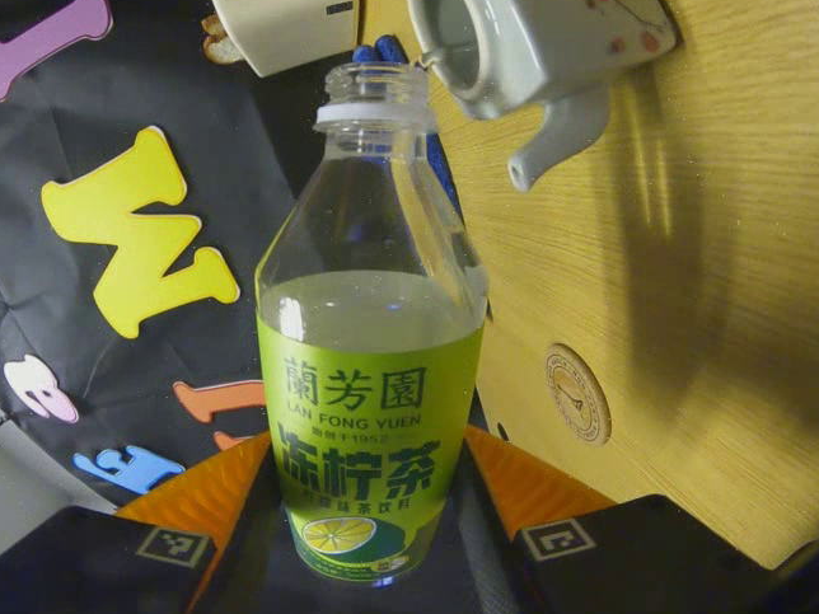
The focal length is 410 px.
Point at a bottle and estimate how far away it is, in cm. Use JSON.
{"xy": [369, 276], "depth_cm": 8.6}
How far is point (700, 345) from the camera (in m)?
0.13
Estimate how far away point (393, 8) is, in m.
0.30
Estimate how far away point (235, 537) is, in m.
0.07
